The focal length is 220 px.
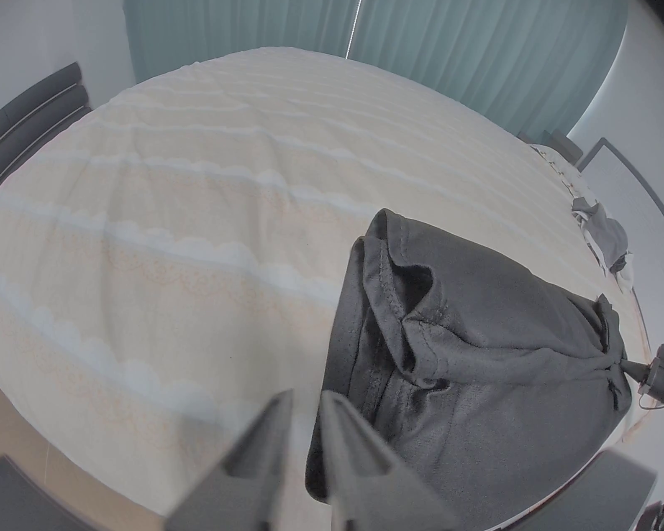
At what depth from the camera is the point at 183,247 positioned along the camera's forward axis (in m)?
0.112

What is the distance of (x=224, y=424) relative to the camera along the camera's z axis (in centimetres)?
7.3

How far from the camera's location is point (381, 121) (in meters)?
0.299

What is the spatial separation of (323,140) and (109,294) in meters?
0.234

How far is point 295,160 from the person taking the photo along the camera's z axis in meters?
0.187

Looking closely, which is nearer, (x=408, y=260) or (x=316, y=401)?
(x=316, y=401)

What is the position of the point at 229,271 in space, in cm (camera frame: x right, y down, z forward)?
(-5.7, 0.3, 11.2)

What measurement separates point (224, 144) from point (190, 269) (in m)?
0.142

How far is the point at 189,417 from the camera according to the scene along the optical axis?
7.0 centimetres

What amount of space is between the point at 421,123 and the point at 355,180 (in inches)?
11.88

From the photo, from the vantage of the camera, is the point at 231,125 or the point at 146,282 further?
the point at 231,125

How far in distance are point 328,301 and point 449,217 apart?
157mm

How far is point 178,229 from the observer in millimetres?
118

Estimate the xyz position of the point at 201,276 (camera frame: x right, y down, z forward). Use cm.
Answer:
(-7.2, 0.5, 10.6)

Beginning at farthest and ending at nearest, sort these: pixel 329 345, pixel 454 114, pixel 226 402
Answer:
pixel 454 114, pixel 329 345, pixel 226 402

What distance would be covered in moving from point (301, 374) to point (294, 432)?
2.7 centimetres

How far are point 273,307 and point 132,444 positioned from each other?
0.101 metres

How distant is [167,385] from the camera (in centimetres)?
7.4

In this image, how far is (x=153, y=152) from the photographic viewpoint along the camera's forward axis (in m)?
0.155

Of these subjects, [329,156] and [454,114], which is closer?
[329,156]

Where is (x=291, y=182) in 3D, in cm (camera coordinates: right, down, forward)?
(-3.1, -6.8, 16.8)

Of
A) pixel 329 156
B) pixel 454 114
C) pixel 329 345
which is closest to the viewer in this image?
pixel 329 345

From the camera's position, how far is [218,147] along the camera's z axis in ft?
0.576
